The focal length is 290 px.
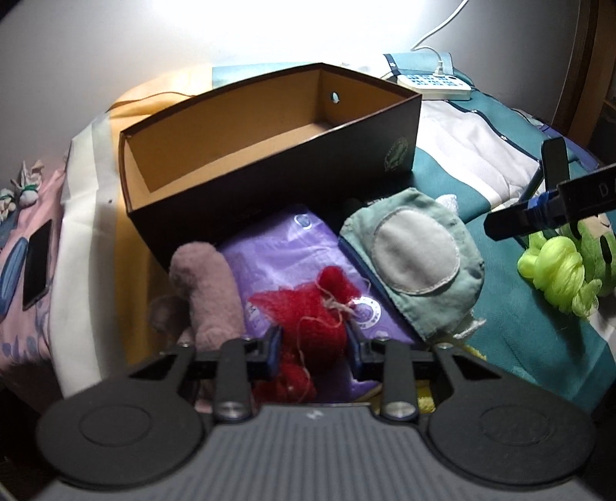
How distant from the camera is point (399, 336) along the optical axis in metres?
0.162

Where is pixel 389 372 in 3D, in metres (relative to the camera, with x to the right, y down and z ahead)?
(0.021, 0.035, 0.080)

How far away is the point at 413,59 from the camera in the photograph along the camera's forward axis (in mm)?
570

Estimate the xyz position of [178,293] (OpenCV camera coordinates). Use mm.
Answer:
(-94, 25, 176)

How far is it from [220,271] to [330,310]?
0.082 m

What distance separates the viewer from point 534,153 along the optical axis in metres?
0.392

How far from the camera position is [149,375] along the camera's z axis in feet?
0.245

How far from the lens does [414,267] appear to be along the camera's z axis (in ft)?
0.560

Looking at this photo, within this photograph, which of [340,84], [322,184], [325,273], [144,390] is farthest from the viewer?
[340,84]

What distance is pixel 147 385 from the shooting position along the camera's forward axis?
6.2cm

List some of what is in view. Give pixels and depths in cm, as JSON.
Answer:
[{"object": "pink plush", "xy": [210, 285], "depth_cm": 17.0}, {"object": "box", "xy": [270, 185], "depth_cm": 21.7}, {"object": "purple pack", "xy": [285, 254], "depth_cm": 20.1}]

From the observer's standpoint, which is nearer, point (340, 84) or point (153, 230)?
point (153, 230)

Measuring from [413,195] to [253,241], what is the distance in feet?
0.399

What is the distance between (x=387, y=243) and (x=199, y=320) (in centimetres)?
12.7

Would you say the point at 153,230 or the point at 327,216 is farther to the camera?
the point at 327,216

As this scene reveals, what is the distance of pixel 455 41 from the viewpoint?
1.985 feet

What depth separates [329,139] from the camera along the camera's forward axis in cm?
22.2
